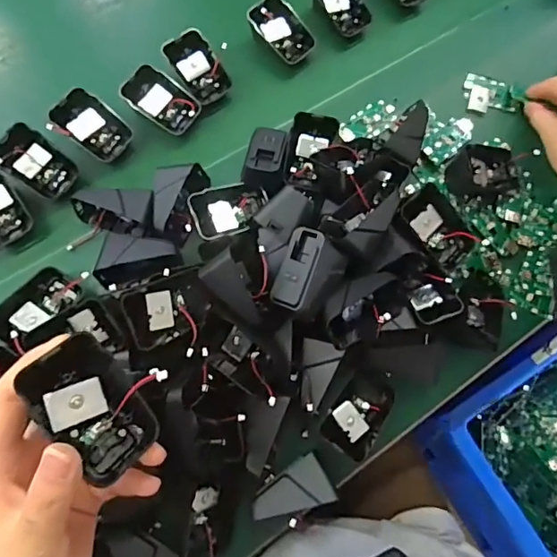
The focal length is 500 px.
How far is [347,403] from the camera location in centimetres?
42.9

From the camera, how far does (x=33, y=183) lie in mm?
458

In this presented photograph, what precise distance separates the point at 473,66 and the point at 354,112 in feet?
0.493

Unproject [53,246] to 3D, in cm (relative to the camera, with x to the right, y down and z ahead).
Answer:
(-20.6, -3.2, 47.2)

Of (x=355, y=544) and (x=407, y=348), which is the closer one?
(x=355, y=544)

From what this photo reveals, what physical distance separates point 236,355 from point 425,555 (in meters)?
0.223

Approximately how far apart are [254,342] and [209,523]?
5.72 inches

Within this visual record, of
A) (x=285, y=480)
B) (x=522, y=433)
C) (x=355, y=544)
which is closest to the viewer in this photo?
(x=355, y=544)

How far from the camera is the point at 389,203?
389mm

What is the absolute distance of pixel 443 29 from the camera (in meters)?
0.522

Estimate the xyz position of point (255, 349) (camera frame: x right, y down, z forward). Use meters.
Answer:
(-0.016, 0.053, 0.395)

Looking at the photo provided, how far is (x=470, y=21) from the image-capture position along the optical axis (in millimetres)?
525

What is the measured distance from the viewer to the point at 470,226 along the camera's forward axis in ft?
1.511

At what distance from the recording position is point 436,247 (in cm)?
41.8

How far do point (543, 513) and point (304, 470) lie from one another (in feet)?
1.322

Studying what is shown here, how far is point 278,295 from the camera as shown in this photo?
1.259ft

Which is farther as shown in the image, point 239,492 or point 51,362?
point 239,492

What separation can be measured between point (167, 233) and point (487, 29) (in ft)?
1.367

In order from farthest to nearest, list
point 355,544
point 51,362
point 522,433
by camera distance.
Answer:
1. point 522,433
2. point 355,544
3. point 51,362

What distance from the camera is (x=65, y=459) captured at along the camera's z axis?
23.8 centimetres

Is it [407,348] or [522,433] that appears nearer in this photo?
[407,348]

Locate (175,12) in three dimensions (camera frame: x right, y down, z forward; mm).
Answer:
(-140, -361, 649)

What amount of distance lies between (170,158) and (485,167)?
1.019ft
